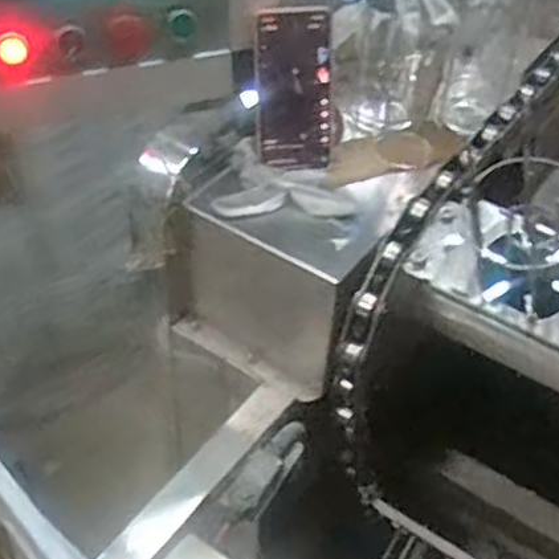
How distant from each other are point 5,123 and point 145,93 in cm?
32.5

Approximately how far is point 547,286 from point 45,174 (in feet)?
4.722

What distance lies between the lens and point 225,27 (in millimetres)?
805

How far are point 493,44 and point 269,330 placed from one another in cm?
47.3

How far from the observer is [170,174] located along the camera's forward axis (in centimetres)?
80.7

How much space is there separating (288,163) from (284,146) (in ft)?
0.064

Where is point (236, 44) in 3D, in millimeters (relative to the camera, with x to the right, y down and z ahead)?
(-43, -234, 817)

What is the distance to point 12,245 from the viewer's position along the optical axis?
6.042ft

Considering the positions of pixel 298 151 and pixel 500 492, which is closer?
pixel 298 151

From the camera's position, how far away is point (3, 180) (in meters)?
1.831

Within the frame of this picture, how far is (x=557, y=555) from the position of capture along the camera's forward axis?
1.145 m

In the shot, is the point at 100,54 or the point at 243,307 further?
the point at 243,307

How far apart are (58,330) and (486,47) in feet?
4.102

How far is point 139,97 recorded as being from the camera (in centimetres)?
192.5

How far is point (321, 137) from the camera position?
847mm

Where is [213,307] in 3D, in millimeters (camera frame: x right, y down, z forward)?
(-70, 30, 887)

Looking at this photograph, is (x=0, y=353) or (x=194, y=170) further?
(x=0, y=353)

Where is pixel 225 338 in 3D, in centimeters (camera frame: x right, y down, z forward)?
(-5.8, 6.4, 89.8)

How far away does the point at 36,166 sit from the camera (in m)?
1.868

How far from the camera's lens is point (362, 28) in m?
0.915

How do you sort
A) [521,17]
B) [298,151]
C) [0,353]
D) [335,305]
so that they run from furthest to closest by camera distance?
1. [0,353]
2. [521,17]
3. [298,151]
4. [335,305]

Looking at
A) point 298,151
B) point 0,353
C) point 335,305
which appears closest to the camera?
point 335,305

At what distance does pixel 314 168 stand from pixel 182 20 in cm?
19.8
